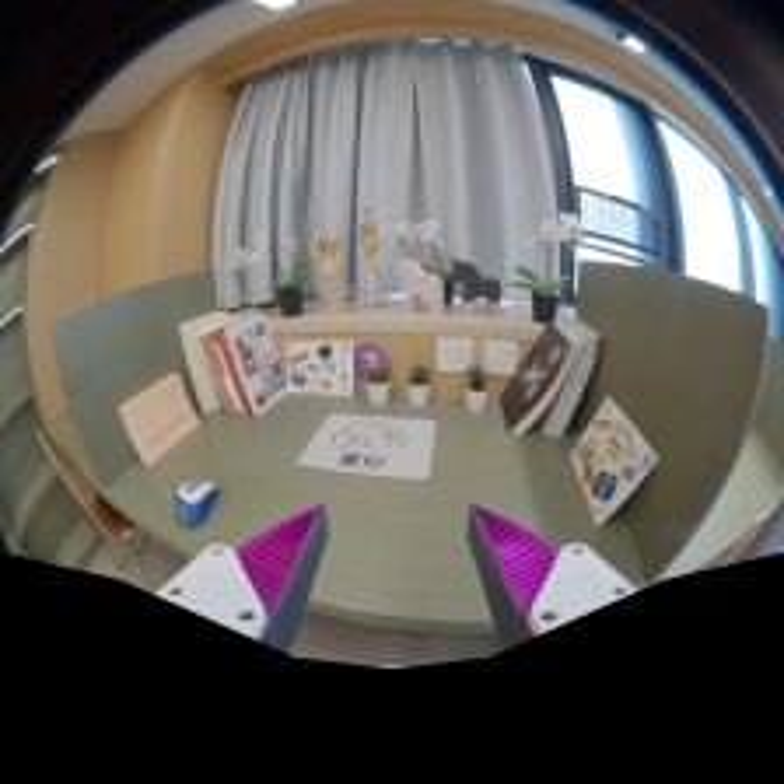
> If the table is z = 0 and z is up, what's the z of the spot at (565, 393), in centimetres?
11 centimetres
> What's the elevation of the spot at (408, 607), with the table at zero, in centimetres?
0 centimetres
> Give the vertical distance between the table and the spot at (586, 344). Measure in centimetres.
22 centimetres
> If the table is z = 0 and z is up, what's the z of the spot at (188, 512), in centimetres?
3 centimetres
